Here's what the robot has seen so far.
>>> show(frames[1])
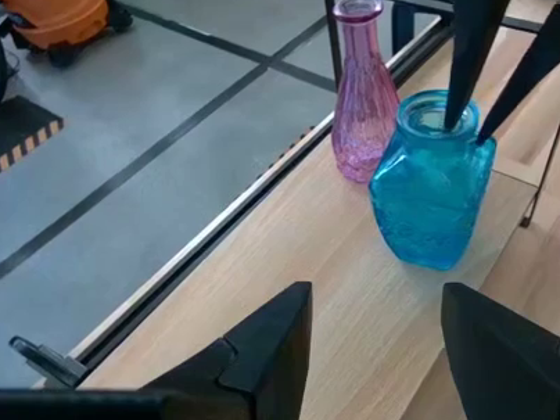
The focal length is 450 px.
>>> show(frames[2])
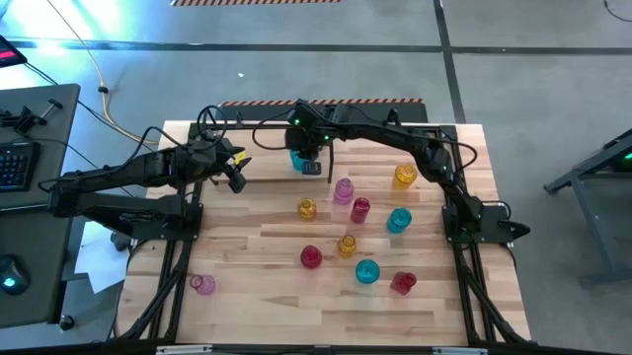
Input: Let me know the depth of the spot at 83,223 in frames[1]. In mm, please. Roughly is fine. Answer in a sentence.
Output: The range from the camera to the spot at 83,223 in frames[1] is 1776 millimetres.
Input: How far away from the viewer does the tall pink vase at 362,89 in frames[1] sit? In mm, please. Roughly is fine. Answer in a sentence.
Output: From the look of it, the tall pink vase at 362,89 in frames[1] is 336 millimetres from the camera.
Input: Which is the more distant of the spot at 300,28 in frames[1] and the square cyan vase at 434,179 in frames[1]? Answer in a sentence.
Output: Between the spot at 300,28 in frames[1] and the square cyan vase at 434,179 in frames[1], the one lying at greater depth is the spot at 300,28 in frames[1].
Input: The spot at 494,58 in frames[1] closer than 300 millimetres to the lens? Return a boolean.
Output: false
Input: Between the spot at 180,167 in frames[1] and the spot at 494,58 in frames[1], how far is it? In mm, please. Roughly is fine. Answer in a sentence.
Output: The real-world distance between the spot at 494,58 in frames[1] and the spot at 180,167 in frames[1] is approximately 1484 millimetres.
